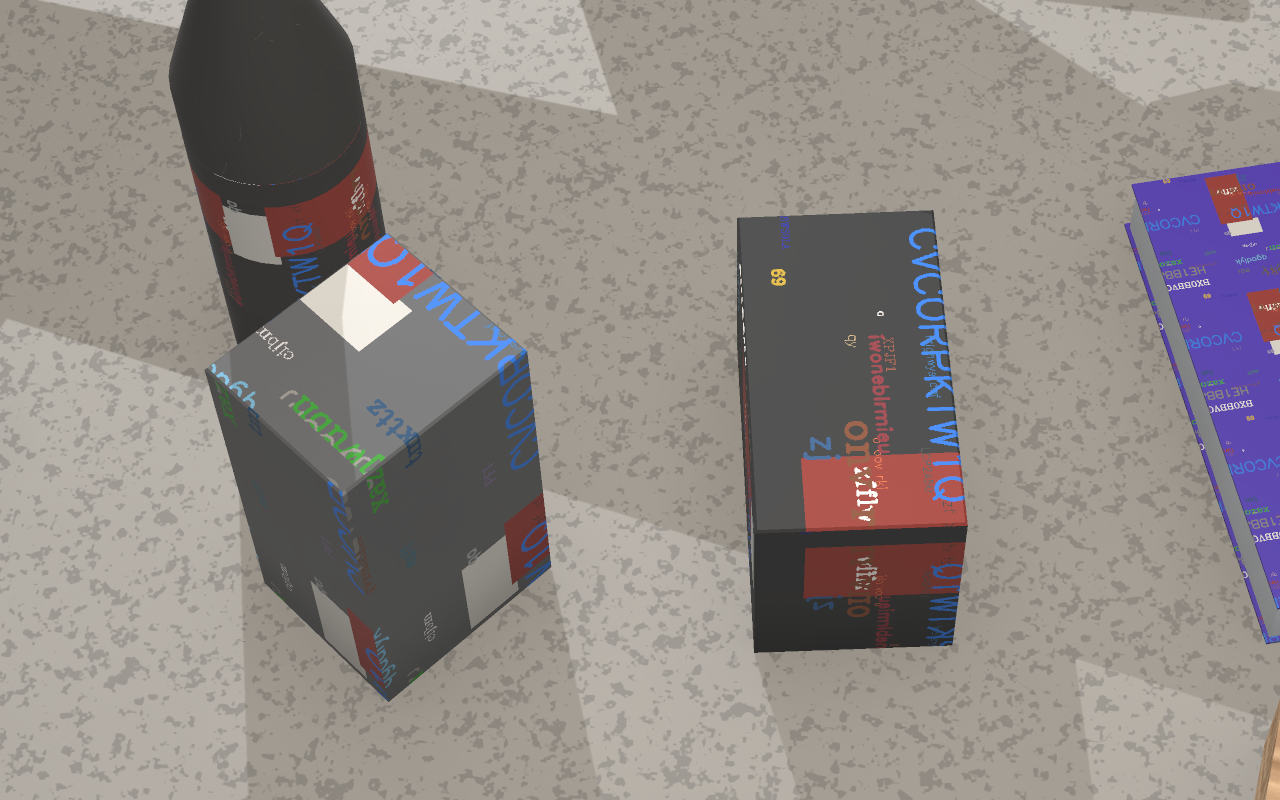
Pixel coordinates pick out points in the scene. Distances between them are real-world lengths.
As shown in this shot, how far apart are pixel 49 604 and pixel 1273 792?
408 mm

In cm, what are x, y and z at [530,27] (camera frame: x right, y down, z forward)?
(-4.3, -14.6, 107.1)

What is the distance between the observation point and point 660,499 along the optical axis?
0.946m

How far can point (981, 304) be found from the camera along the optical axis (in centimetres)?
98.9

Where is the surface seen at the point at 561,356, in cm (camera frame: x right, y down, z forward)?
(-2.8, -1.6, 98.2)

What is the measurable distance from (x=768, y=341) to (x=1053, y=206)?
0.176m

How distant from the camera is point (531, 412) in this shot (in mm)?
853

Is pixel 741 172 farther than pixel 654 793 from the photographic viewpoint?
Yes

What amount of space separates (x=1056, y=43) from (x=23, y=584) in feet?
1.443

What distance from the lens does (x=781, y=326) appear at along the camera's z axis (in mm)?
891

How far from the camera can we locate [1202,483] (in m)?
0.943

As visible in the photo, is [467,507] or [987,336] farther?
[987,336]

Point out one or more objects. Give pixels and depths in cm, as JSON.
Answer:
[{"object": "box", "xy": [848, 433], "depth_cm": 86.7}]

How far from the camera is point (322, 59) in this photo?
2.827ft

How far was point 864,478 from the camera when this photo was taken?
85.7cm

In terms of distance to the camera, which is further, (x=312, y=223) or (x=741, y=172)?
(x=741, y=172)

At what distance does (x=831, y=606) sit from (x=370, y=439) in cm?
17.0

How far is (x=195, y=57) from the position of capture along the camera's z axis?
0.855 metres
